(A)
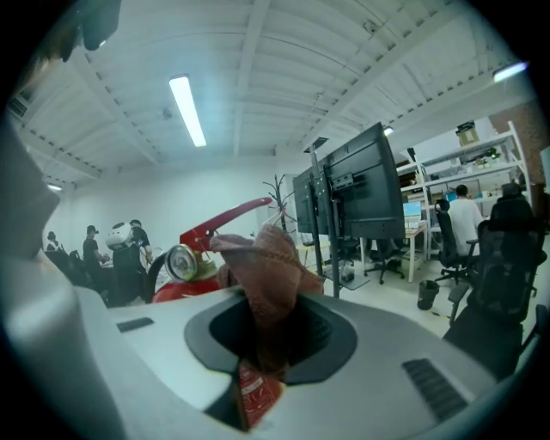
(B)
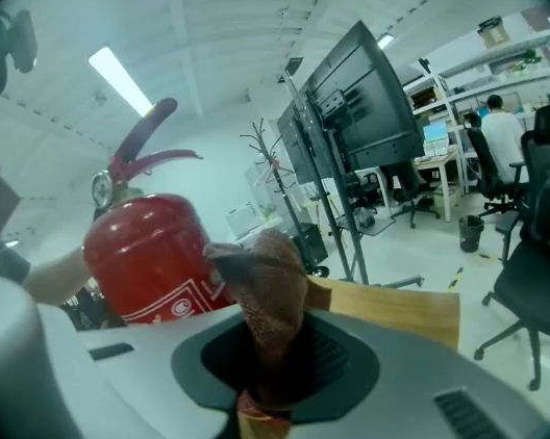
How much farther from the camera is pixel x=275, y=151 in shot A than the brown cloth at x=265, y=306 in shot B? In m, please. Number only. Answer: 2.77
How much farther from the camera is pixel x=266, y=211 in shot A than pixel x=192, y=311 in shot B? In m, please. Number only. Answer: 1.94
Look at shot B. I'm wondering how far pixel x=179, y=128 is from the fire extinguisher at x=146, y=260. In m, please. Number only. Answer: 2.95
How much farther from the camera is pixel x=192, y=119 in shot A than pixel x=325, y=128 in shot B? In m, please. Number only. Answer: 0.40
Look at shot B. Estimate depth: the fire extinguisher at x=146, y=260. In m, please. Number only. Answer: 0.09
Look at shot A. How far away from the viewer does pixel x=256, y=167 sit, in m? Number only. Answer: 2.68
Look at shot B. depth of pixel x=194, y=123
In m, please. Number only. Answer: 2.21
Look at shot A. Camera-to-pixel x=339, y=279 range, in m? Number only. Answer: 0.94
